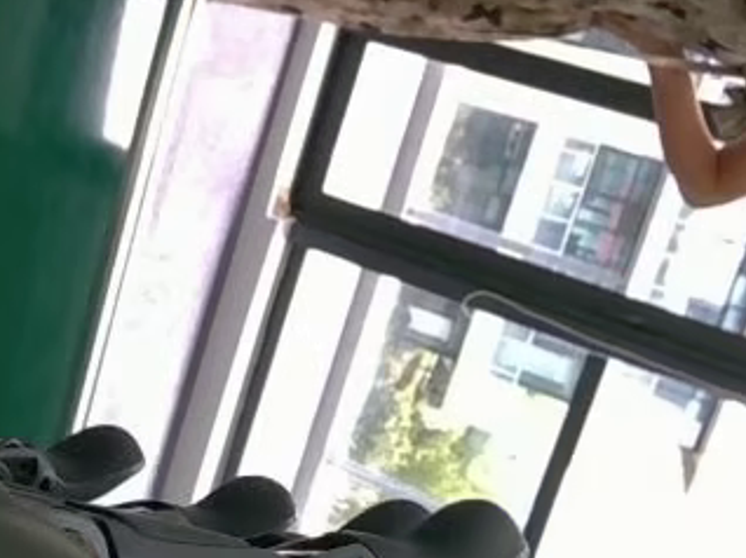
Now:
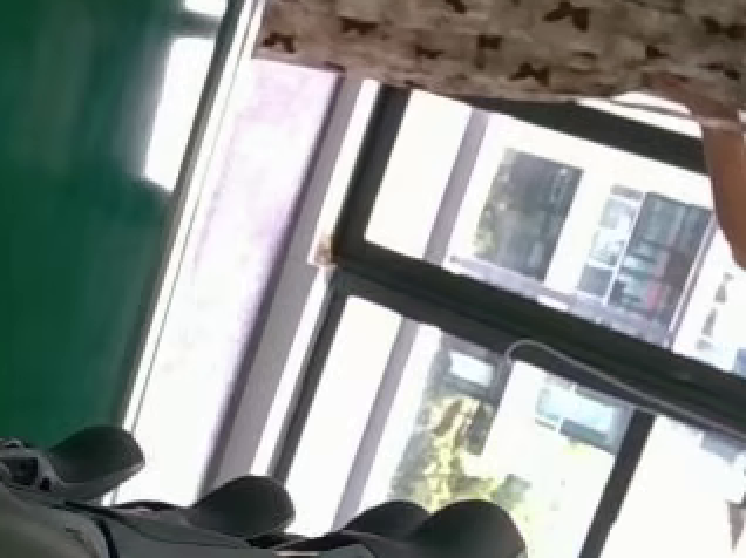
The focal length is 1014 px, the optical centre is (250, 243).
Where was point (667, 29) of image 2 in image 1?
out of view
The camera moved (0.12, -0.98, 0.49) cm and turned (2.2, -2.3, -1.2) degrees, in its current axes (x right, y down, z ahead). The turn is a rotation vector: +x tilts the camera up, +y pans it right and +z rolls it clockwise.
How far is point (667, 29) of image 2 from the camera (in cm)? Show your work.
Same point in image 1: out of view, so can't triangulate
Depth by eye ≈ 108.4 cm
